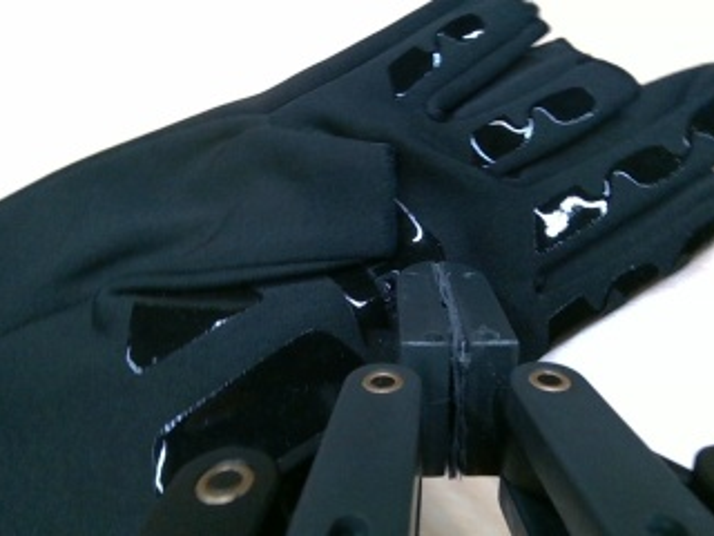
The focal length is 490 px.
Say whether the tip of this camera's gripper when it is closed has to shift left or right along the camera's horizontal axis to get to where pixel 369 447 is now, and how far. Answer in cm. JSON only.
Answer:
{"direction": "left", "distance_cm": 1.7}

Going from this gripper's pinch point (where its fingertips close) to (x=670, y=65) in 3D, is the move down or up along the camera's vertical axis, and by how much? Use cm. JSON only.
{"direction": "up", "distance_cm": 7.1}

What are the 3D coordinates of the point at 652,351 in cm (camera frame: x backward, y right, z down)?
(-11.5, 7.4, 2.1)

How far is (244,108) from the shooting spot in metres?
0.161

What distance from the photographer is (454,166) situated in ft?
0.449

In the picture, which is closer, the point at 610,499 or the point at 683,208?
the point at 610,499

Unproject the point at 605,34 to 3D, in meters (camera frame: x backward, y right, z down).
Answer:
(-0.156, 0.084, -0.078)

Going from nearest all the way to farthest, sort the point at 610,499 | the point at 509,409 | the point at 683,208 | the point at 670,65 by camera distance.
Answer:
the point at 610,499 < the point at 509,409 < the point at 683,208 < the point at 670,65

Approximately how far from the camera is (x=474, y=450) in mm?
76

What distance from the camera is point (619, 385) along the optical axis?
0.104 meters

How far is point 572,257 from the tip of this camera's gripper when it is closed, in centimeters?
3.7

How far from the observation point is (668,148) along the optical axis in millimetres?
123

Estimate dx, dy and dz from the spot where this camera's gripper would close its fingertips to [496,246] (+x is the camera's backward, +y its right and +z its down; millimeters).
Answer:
(-12, 18, -12)

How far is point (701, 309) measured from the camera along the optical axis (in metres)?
0.120

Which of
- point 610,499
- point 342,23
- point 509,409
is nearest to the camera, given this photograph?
point 610,499

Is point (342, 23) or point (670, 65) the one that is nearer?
point (670, 65)

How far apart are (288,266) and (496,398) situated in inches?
2.77

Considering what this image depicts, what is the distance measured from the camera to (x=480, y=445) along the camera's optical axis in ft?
0.249

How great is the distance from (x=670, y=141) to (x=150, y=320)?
5.75 inches

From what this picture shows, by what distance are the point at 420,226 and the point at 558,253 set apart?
0.037m

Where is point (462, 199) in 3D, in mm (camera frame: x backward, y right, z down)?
(-133, 30, -19)

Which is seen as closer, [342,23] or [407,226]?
[407,226]

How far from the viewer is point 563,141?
0.133 meters

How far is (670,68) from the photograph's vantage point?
0.477ft

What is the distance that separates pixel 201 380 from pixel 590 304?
9.3 centimetres

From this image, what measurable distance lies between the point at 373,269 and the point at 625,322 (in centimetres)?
6.3

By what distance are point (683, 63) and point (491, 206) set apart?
86 mm
